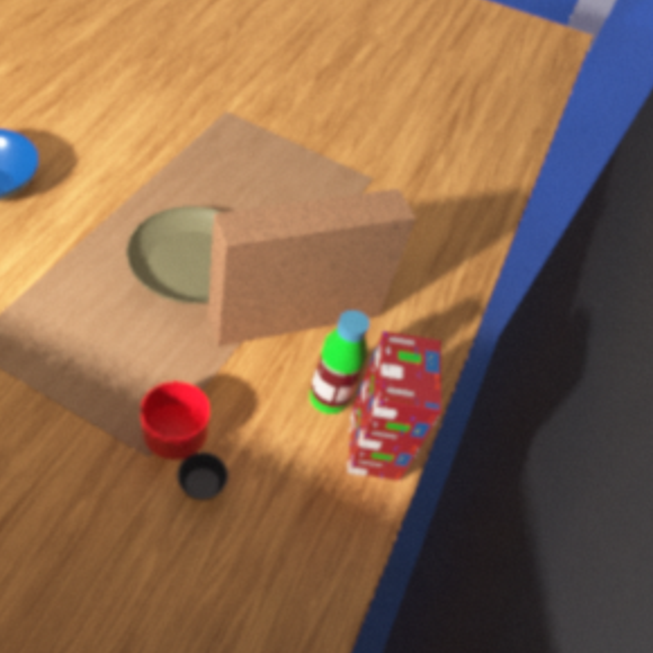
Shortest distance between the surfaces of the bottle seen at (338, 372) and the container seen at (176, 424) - 123 mm
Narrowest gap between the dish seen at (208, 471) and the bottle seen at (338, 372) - 134 mm
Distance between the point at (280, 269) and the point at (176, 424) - 202 mm
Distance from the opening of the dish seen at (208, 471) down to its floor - 20 mm
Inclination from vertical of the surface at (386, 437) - 0°
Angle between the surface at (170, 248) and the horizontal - 1°
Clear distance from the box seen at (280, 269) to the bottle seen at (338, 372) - 73 mm
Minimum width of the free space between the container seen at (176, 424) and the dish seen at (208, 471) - 8 mm
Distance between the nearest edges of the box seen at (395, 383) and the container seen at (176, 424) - 155 mm
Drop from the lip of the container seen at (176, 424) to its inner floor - 43 mm
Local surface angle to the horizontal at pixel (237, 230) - 1°
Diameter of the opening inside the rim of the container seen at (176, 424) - 68 mm
